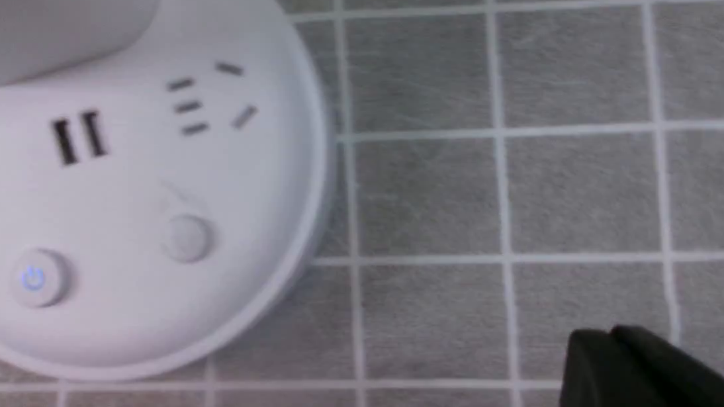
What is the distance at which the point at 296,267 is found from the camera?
16.9 centimetres

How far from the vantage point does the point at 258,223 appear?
0.547 ft

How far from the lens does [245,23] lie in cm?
17.2

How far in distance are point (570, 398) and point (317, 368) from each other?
0.112 meters

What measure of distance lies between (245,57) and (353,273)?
7.3 cm

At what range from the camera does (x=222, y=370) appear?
19.3cm

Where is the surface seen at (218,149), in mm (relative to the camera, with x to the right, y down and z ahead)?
(-40, -15, 169)

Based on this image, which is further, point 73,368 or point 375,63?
point 375,63

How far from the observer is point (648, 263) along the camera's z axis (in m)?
0.183

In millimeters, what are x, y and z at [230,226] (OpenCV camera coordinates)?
(-36, 6, 167)

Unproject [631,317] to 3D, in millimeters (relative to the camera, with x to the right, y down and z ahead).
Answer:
(83, 35, 182)

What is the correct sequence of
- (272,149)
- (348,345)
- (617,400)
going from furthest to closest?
(348,345) → (272,149) → (617,400)

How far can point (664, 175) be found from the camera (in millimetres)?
185

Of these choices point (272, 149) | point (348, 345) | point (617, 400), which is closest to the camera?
point (617, 400)

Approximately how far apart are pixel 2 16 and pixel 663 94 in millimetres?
182

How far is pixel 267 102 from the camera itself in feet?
0.556

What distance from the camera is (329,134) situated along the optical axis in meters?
0.174

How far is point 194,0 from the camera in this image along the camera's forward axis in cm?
17.2

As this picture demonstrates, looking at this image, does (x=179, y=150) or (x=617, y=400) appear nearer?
(x=617, y=400)

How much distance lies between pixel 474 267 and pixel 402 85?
6.3 centimetres

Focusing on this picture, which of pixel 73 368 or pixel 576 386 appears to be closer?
pixel 576 386

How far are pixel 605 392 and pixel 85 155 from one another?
5.79 inches
